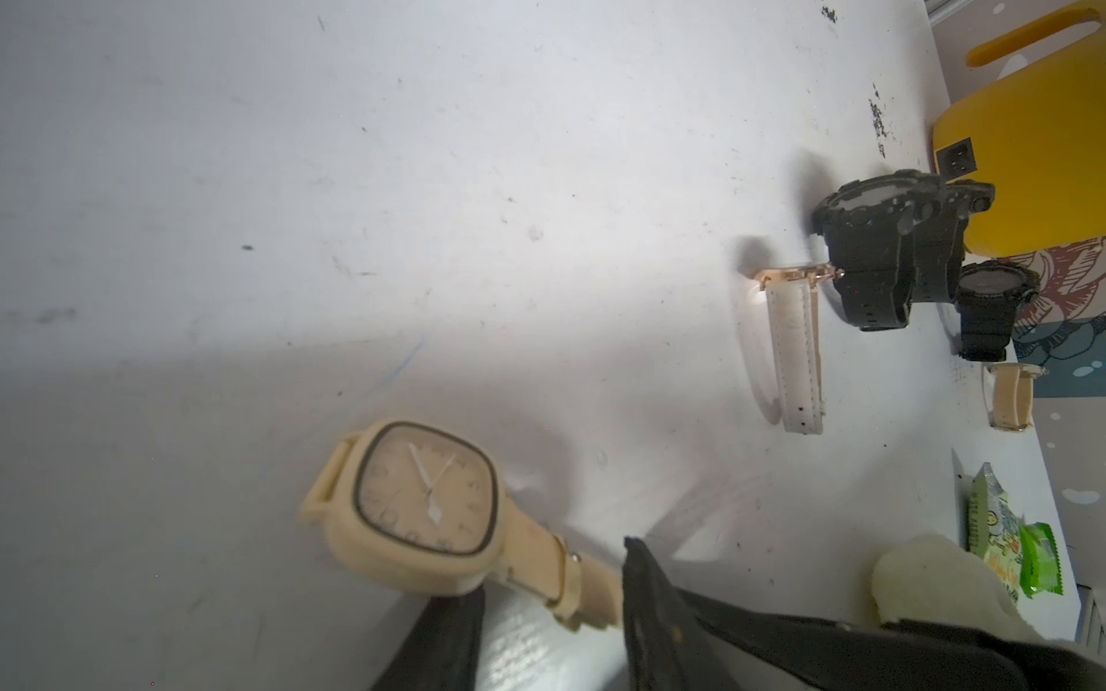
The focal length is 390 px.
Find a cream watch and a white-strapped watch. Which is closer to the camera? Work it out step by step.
Cream watch: at (412, 539), depth ≈ 7.1 cm
White-strapped watch: at (795, 353), depth ≈ 15.5 cm
Depths: 7.1 < 15.5
Closer: cream watch
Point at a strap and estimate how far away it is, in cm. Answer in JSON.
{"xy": [526, 556], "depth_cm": 8.9}
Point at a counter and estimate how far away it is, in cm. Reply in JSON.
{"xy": [359, 179], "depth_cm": 9.3}
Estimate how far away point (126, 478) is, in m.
0.067
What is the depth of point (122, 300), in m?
0.069
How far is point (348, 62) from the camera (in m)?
0.096
